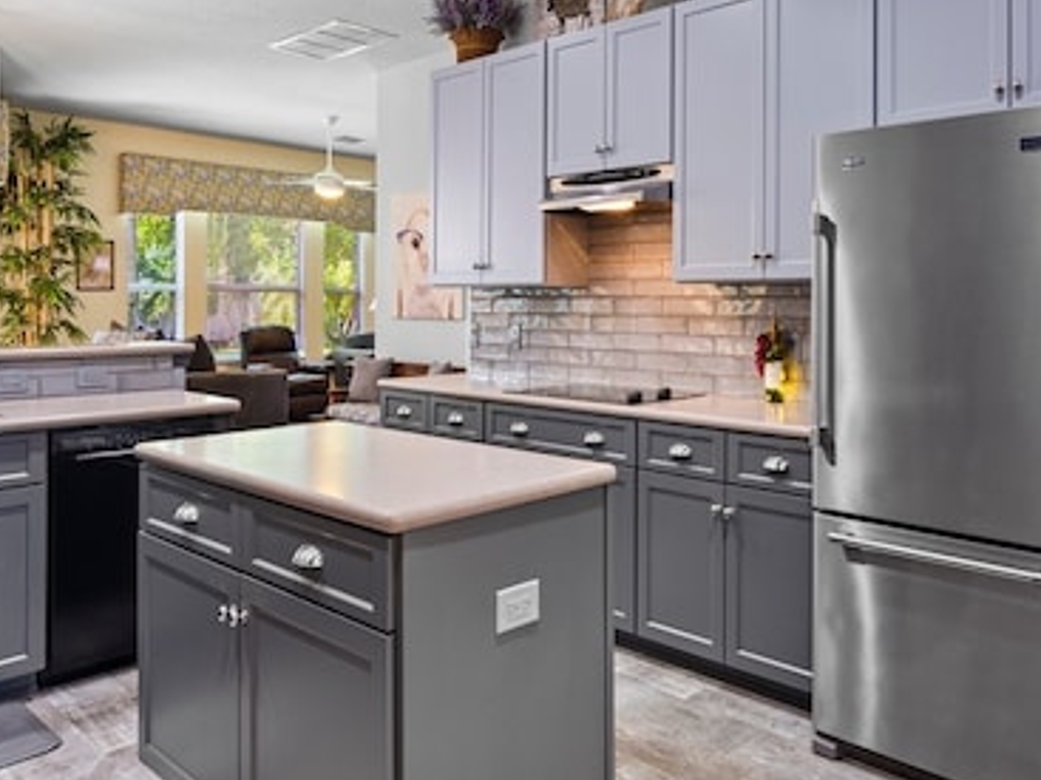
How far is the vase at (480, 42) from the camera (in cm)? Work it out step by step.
Endpoints: (452, 48), (505, 34)
True span ≈ 27.1 cm
Span in pixels = sqrt((505 - 452)^2 + (48 - 34)^2) = 55 px
Focal length ≈ 920 px
Distance from the camera = focal length * true span / span in pixels = 920 * 27.1 / 55 = 453.3 cm
